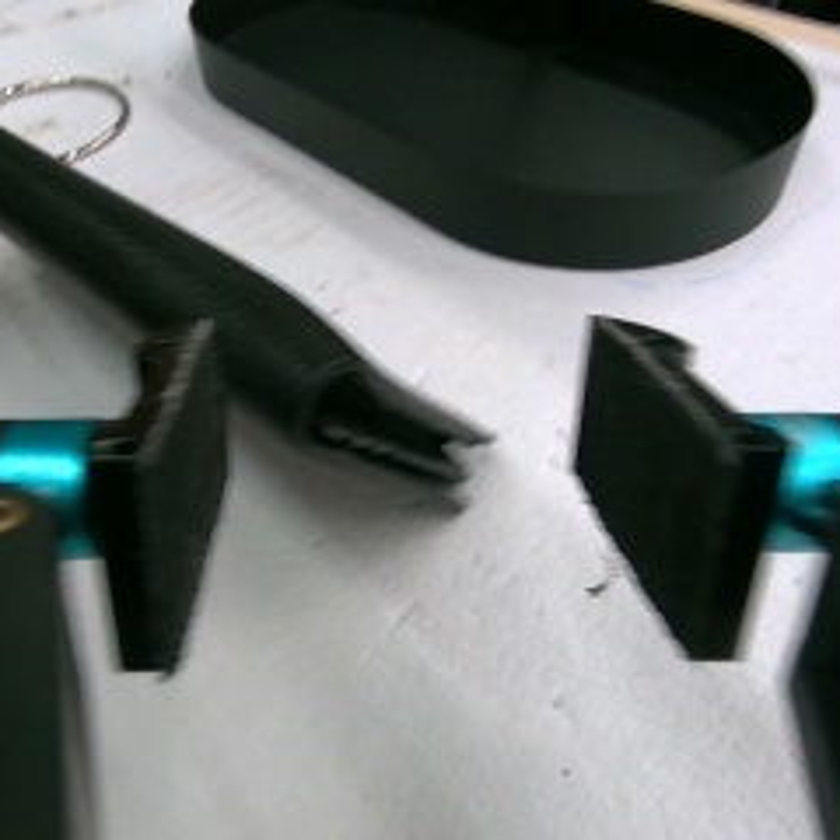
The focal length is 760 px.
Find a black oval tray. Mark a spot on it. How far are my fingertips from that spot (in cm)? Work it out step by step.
Where the fingertips would meet: pixel (403, 463), depth: about 11.2 cm
Black oval tray: pixel (575, 131), depth: about 31.5 cm
Ahead = object depth - fingertip depth = 31.5 - 11.2 = 20.3 cm
Right of the fingertips: about 8.8 cm
Down from the fingertips: about -12.6 cm
Total distance = sqrt(ahead^2 + right^2 + down^2) = sqrt(20.3^2 + 8.8^2 + (-12.6)^2) = 25.5 cm
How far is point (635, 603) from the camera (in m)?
0.173
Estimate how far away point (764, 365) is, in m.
0.218
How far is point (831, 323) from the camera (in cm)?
22.8
